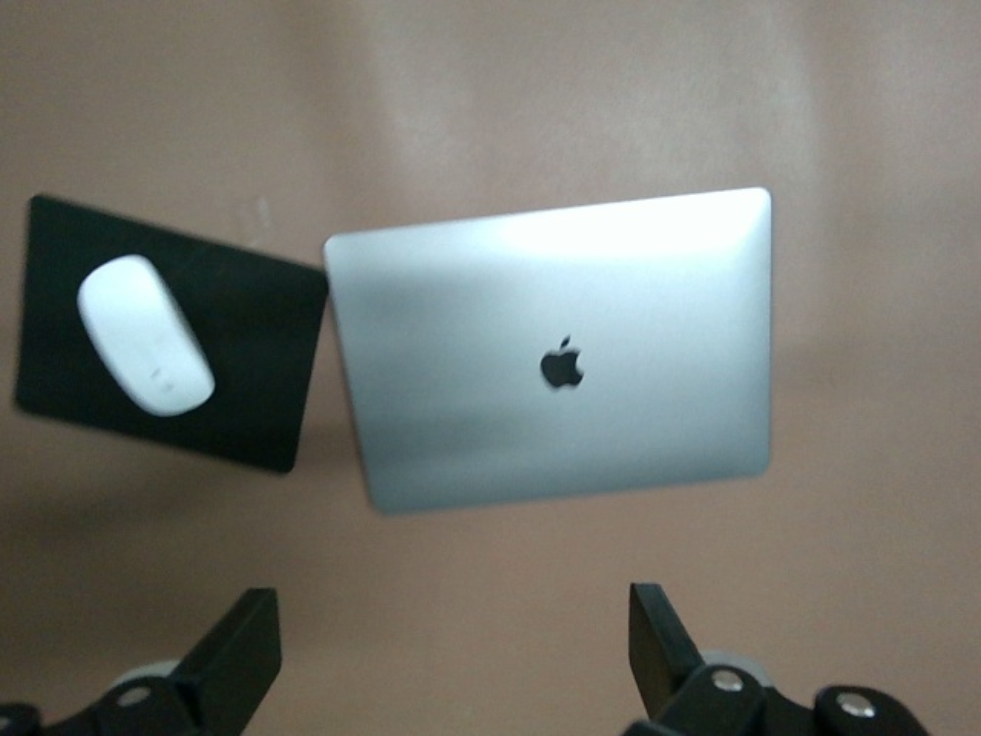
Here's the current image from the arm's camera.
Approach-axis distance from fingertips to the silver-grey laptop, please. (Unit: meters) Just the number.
0.265
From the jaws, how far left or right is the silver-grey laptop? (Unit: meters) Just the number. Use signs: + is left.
-0.066
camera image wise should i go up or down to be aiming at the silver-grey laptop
up
